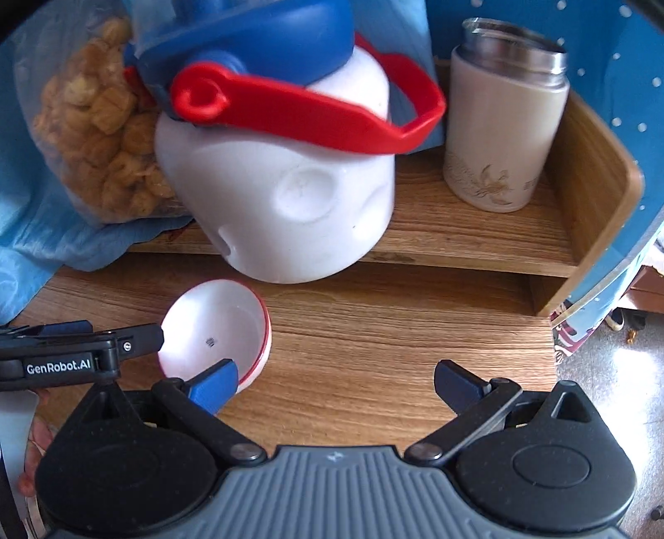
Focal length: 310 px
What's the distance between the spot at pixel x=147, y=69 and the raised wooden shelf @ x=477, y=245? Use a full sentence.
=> The real-world distance between the spot at pixel x=147, y=69 and the raised wooden shelf @ x=477, y=245 is approximately 7.1 in.
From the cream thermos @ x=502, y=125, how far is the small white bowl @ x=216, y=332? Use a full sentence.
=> Going straight from the cream thermos @ x=502, y=125 to the small white bowl @ x=216, y=332 covers 9.1 in.
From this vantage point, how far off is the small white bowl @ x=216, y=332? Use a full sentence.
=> The small white bowl @ x=216, y=332 appears at a camera distance of 8.7 in.
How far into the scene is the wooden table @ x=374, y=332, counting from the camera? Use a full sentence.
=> The distance from the camera to the wooden table @ x=374, y=332 comes out to 8.5 in.
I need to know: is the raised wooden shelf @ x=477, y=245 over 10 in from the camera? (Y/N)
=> N
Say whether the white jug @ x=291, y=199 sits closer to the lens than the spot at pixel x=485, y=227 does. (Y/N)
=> Y
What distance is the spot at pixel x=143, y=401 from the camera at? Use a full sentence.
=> The camera is separated from the spot at pixel x=143, y=401 by 3.0 in.
